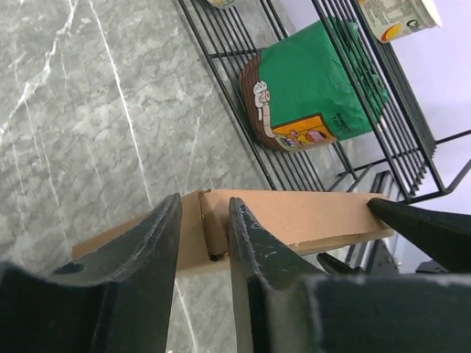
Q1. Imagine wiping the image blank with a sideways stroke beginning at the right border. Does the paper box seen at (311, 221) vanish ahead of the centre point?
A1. yes

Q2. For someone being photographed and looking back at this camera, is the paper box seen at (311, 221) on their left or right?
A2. left

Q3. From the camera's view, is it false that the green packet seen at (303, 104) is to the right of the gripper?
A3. no

